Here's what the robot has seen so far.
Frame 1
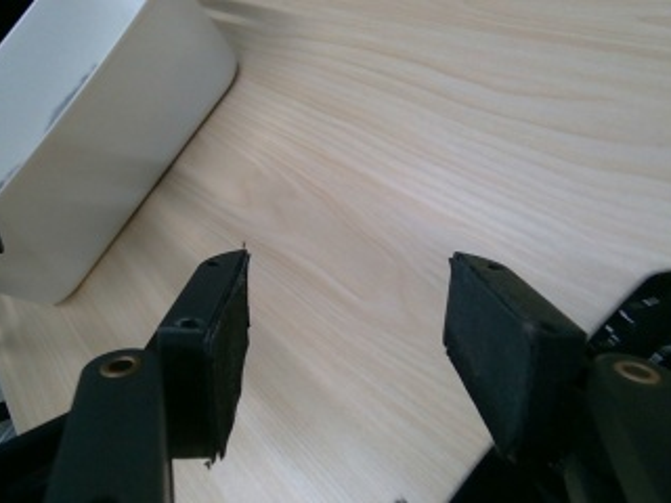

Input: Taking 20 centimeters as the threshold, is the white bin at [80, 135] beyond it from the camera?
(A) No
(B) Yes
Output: (B)
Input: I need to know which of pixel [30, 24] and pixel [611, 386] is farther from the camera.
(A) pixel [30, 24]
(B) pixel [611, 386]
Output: (A)
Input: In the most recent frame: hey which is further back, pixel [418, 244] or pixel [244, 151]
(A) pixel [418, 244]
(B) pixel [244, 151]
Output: (B)
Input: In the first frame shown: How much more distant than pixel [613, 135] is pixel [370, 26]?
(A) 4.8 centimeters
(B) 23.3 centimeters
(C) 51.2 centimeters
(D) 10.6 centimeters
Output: (D)
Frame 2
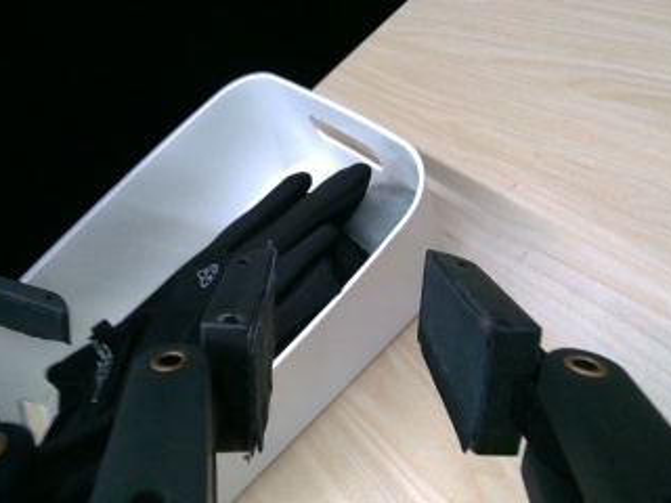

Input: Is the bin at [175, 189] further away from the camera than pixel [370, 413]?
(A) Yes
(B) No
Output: (A)
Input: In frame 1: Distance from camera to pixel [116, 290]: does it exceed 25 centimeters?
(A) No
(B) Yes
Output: (B)
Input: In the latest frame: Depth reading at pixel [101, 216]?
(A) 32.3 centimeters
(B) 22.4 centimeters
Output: (A)
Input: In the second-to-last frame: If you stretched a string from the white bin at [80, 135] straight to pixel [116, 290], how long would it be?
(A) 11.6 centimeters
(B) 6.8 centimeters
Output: (A)
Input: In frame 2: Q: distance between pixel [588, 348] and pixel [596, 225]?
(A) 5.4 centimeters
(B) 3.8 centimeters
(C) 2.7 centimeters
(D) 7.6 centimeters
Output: (D)
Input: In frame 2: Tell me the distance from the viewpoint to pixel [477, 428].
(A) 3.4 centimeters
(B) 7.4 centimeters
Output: (B)
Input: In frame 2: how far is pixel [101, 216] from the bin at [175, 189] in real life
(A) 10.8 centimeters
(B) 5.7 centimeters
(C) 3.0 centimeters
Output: (B)
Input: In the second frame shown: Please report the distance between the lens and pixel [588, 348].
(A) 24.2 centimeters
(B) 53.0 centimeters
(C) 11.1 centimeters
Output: (A)
